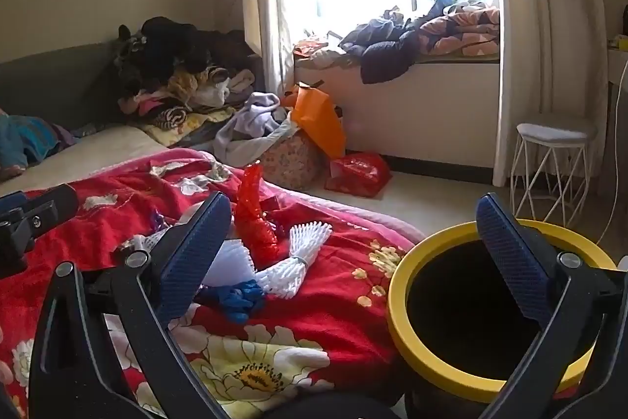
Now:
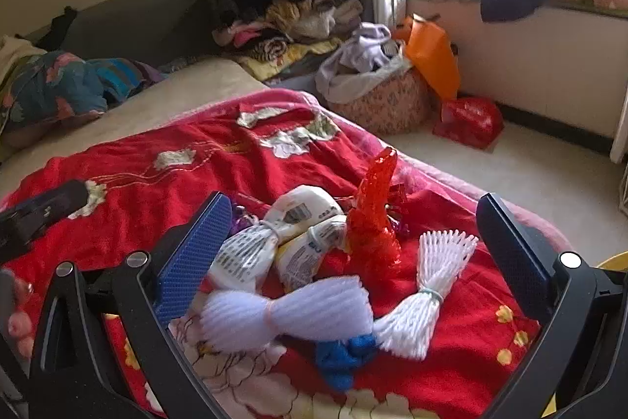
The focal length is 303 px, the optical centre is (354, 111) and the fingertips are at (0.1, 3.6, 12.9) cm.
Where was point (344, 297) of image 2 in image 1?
[230, 249]
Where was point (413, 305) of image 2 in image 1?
[284, 264]
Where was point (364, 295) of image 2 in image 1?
[244, 249]
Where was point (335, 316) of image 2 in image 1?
[224, 261]
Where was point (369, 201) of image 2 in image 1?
[244, 196]
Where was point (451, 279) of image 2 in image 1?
[313, 251]
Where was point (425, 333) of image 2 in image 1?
[295, 280]
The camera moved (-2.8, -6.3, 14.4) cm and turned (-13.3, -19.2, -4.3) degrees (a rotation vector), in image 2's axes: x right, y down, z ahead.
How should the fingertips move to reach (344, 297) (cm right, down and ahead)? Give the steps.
Same point in image 1: (230, 249)
Lens distortion: noticeable, but triangulation still works here
Corrected for the turn = (230, 249) rotated by (13.3, 19.2, 4.3) degrees = (336, 159)
Parallax in y = 159 - 297 = -138 px
Pixels from centre = 159 - 111 = 48 px
Depth = (focal length · move down - pixels from centre · move ahead) / parallax = (303 · (-6.3) - 48 · 14.4) / (-138) = (-1908.9 - 691.2) / (-138) = -2600.1 / (-138) = 18.8 cm
Right of the camera ≈ -0.8 cm
Down from the camera ≈ 13.4 cm
Offset = (right, down, depth) - fingertips = (-0.8, 13.4, 18.8) - (0.1, 3.6, 12.9) = (-0.9, 9.8, 5.9) cm
Between the fingers? no
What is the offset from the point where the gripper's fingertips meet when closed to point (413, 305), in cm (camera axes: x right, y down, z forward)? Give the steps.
Same point in image 1: (284, 264)
Lens distortion: too large to triangulate
Depth ≈ 20.5 cm
Right of the camera ≈ 4.7 cm
Down from the camera ≈ 15.7 cm
Offset = (right, down, depth) - fingertips = (4.7, 15.7, 20.5) - (0.1, 3.6, 12.9) = (4.6, 12.1, 7.6) cm
Between the fingers? no
